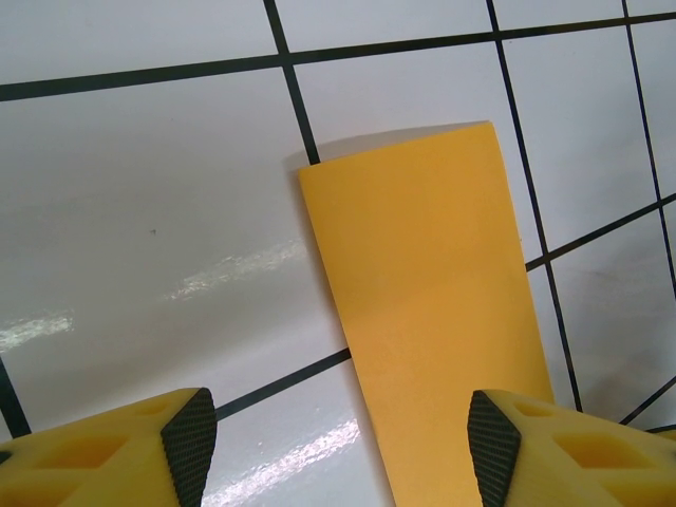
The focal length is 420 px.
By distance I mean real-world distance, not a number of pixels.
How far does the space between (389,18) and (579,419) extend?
0.471ft

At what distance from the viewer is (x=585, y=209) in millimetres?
203

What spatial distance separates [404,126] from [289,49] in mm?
49

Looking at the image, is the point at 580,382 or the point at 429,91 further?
the point at 580,382

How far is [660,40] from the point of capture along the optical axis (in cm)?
23.3

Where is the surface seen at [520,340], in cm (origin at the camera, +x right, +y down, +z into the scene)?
(8.0, 3.7, 18.2)

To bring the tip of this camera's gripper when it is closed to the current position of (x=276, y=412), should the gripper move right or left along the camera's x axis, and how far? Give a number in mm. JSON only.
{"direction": "left", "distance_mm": 21}

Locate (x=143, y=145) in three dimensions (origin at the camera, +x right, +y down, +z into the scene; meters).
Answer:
(-0.054, -0.031, 0.117)

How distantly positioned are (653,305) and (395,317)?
171 mm

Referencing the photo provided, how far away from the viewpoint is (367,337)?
14.8 centimetres

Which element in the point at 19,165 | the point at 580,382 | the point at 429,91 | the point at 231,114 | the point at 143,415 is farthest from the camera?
the point at 580,382

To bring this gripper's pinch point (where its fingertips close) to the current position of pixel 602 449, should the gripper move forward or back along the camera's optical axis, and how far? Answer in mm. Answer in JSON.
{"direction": "back", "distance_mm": 25}

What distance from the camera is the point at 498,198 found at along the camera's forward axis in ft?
0.58

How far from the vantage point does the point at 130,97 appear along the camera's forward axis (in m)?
0.12

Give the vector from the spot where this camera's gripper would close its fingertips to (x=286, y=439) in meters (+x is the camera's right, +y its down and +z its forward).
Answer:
(-0.017, 0.025, 0.041)

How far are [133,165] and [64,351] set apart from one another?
0.05 m

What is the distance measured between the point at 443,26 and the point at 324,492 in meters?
0.18

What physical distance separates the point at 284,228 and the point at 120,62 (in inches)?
2.57

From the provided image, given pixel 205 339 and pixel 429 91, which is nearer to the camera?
pixel 205 339

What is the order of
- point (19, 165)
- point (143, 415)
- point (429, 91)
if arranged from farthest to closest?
point (429, 91) → point (19, 165) → point (143, 415)

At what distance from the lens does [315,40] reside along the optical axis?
5.51 inches

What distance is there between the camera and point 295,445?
0.14 m

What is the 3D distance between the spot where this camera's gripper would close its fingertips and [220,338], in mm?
49

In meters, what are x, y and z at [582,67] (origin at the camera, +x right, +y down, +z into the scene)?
(0.121, -0.093, 0.203)

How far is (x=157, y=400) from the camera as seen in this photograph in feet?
0.27

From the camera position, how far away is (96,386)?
0.365 ft
